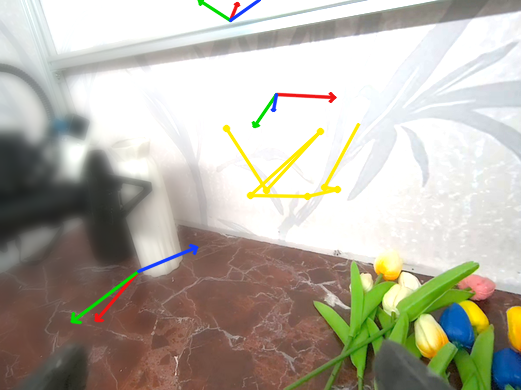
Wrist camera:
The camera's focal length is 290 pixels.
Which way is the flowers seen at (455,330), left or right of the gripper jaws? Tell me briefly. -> Right, that's it.
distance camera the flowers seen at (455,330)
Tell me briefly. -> 0.348 meters from the camera.
